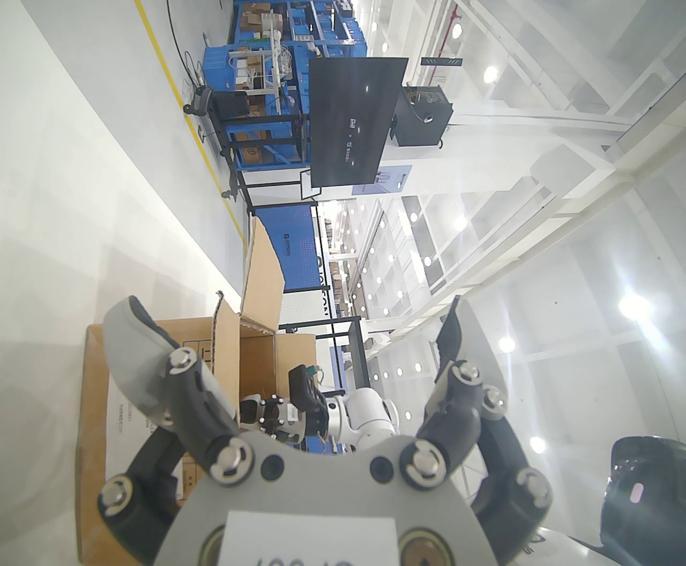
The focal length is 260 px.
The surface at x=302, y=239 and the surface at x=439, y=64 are 248 centimetres apart.
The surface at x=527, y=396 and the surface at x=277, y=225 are 494 centimetres apart.
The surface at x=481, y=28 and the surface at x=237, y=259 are 455 centimetres apart.
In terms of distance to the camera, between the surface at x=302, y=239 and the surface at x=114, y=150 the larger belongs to the surface at x=302, y=239.
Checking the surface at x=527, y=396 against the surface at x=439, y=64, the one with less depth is the surface at x=439, y=64.
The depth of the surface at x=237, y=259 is 324 centimetres.
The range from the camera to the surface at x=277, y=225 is 378 centimetres.
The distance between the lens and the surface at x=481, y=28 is 320 centimetres.
